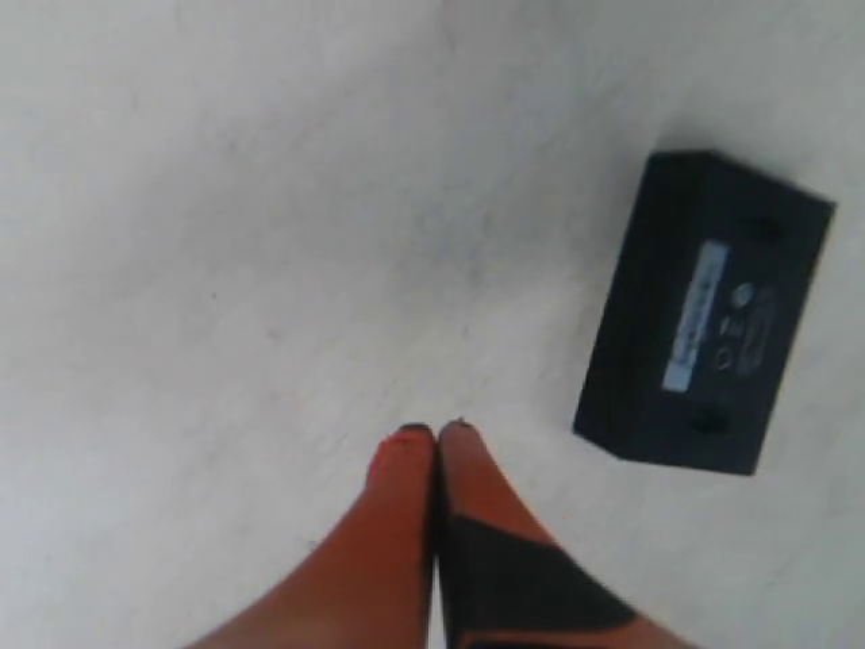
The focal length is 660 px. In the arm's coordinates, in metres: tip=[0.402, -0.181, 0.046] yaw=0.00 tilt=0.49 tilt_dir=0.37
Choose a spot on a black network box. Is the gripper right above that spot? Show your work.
Black network box: pixel (649, 352)
Spot straight below the gripper: (340, 384)
Offset right in the picture ≈ 0.080 m
Offset up in the picture ≈ 0.005 m
Picture right, in the arm's axes = (cos(yaw), sin(yaw)) = (cos(0.00), sin(0.00)) = (1.000, 0.000)
Picture up, in the arm's axes = (-sin(yaw), cos(yaw)) = (0.000, 1.000)
Move = offset right · picture right + offset up · picture up = 0.080 · (1.000, 0.000) + 0.005 · (0.000, 1.000) = (0.080, 0.005) m
Target = tip + move = (0.402, -0.181) + (0.080, 0.005) = (0.482, -0.176) m
Distance to move = √(0.080² + 0.005²) = 0.080 m
Lined up (within 0.02 m)? 0.080 ≥ 0.02, so no
